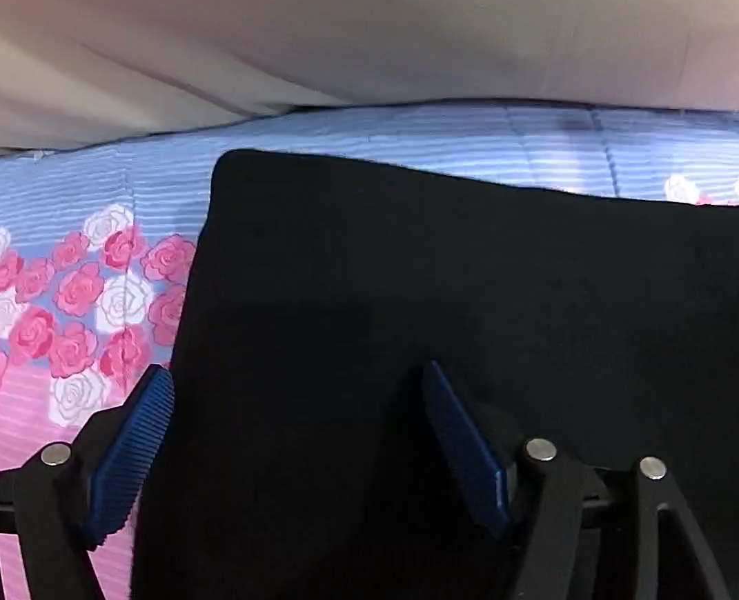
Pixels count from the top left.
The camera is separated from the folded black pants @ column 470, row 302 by 152 mm.
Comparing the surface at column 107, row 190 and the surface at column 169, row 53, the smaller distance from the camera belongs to the surface at column 169, row 53.
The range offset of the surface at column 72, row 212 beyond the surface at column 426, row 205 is 47 mm.
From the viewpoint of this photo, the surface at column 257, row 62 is 193 mm away.
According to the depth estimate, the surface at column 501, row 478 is 75 mm from the camera.
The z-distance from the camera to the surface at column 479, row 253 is 161 mm.
